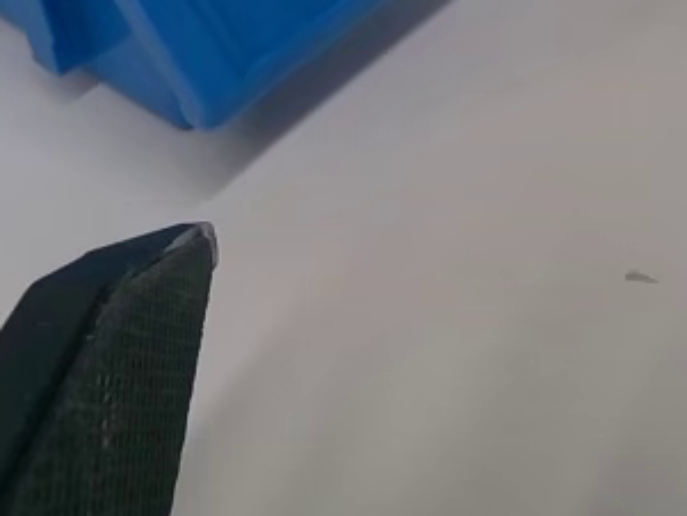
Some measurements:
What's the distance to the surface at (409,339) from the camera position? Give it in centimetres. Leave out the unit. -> 18.2
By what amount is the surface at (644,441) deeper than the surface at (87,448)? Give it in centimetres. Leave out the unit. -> 8.8
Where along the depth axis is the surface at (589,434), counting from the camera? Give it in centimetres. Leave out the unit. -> 16.4
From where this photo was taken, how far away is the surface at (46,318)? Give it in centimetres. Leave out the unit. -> 7.7
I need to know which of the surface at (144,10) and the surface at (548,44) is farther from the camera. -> surface at (548,44)
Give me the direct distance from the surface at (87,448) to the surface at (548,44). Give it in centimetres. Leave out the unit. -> 19.4
